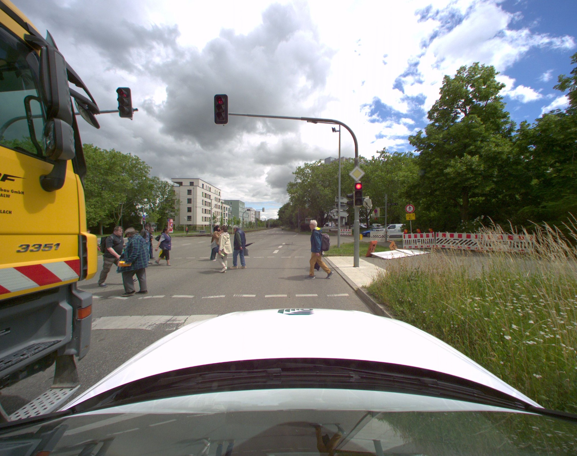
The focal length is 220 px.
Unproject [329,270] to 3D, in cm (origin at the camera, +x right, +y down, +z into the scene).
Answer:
(111, 132, 655)

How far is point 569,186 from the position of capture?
1030 centimetres

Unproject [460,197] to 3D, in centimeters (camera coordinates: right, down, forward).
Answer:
(1405, -238, 1805)

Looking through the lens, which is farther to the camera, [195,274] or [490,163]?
[490,163]

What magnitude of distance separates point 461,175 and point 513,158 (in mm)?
3361

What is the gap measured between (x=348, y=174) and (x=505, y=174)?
11270 millimetres

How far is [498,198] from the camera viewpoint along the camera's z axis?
48.6ft

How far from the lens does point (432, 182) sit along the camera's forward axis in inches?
583

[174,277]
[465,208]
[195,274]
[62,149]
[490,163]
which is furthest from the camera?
[465,208]

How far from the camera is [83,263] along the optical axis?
1.75 meters

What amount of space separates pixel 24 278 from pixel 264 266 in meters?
7.25

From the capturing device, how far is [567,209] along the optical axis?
9.99 meters

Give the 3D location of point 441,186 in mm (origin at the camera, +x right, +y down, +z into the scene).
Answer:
(10731, -2821, 15534)

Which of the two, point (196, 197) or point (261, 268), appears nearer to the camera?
point (261, 268)

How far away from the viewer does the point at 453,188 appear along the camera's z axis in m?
13.7

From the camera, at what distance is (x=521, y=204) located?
12.6 m

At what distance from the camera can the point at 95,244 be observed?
175 cm

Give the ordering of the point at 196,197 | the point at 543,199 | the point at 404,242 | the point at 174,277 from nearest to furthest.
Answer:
1. the point at 174,277
2. the point at 543,199
3. the point at 404,242
4. the point at 196,197

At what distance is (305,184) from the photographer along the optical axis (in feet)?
141

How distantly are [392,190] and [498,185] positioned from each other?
22038 mm

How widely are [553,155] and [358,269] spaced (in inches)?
485

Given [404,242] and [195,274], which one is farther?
[404,242]

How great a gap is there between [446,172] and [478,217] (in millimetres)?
3455
